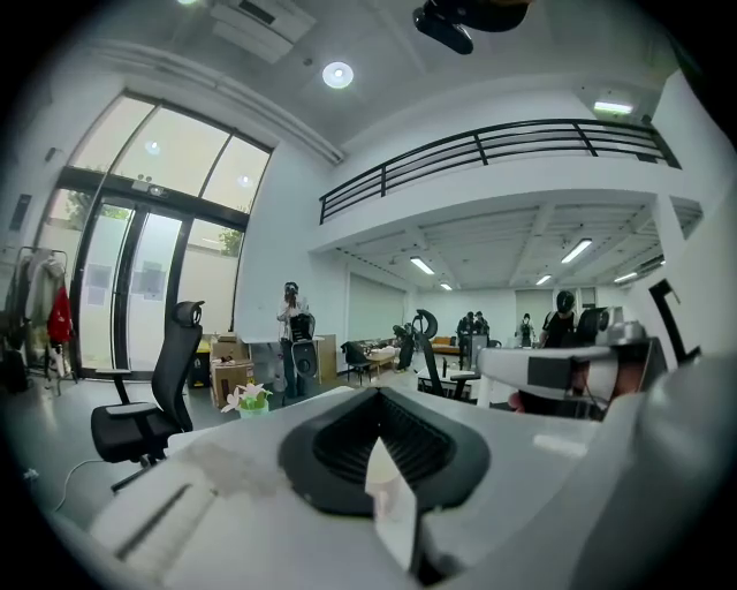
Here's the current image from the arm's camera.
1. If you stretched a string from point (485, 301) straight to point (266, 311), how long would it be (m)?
5.735 meters
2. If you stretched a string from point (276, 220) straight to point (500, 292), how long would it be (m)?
6.099 meters
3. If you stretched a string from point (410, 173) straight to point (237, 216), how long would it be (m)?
2.863 meters
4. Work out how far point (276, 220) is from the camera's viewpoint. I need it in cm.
272.3 centimeters
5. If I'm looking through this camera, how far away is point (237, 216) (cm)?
232.6 centimeters
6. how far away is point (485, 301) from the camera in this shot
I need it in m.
4.876 meters
